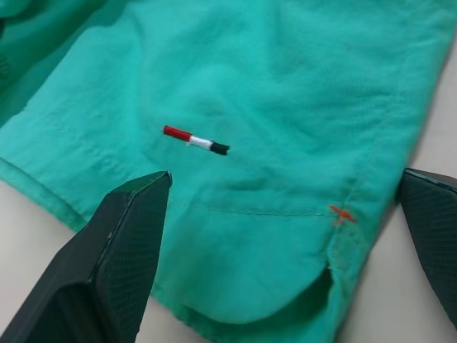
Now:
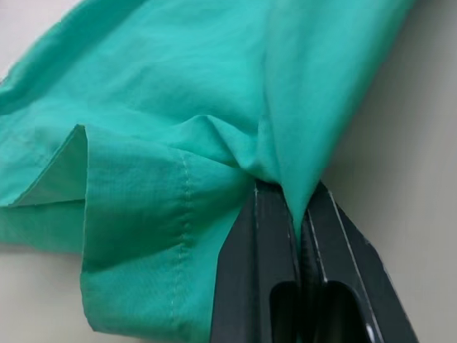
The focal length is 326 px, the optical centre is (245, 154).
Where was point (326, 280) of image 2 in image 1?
on the gripper
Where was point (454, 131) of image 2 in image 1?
out of view
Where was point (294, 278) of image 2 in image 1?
on the gripper
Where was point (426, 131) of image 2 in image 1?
out of view
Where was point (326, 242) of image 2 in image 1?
on the gripper
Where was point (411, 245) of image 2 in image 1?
out of view
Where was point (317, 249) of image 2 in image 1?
on the gripper
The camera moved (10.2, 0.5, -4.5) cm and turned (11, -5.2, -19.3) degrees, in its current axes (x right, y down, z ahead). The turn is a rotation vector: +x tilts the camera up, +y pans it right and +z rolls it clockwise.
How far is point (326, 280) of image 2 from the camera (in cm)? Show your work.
Match in image 1: it moves with the camera, so can't triangulate
Depth by eye ≈ 5.8 cm
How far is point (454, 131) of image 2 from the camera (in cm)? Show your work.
Match in image 1: out of view, so can't triangulate
Depth by eye ≈ 12.3 cm
